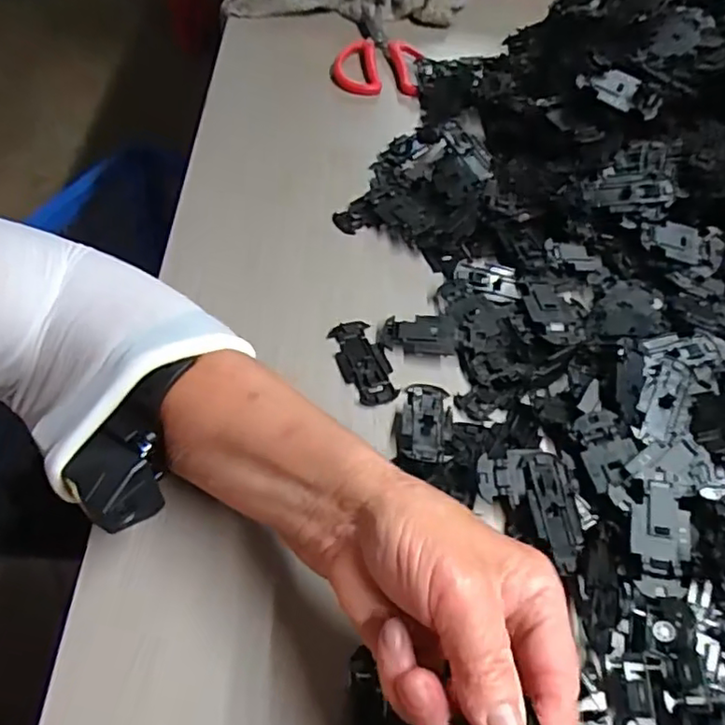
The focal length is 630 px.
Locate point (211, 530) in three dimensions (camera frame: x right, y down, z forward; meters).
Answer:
(-0.074, 0.083, 0.308)

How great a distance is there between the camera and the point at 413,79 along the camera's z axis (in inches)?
23.07

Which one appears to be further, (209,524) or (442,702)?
(209,524)

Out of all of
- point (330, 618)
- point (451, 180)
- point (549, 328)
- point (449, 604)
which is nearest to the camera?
point (449, 604)

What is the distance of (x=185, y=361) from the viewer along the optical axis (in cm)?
29.4

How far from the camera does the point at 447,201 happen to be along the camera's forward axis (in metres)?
0.46

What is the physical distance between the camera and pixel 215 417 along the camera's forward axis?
286 millimetres

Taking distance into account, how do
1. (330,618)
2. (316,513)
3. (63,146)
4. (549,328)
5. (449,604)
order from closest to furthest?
(449,604), (316,513), (330,618), (549,328), (63,146)

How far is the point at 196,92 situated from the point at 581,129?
138.7 cm

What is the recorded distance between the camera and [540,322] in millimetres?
396

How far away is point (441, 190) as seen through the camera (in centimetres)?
46.8

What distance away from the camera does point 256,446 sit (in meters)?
0.28

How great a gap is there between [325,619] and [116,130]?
1.85 meters

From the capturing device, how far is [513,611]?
23.7cm

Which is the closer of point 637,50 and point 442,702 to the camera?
point 442,702

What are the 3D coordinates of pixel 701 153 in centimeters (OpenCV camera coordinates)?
(24.9, -15.3, 45.9)

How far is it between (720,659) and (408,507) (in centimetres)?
19.0

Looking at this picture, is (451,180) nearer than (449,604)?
No

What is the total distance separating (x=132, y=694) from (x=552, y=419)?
10.18 inches

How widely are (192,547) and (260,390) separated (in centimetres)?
8.5

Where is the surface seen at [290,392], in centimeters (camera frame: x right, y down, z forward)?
(-3.4, 1.4, 29.3)

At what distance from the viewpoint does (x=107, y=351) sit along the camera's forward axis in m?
0.30

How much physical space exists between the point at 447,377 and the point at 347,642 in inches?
6.64
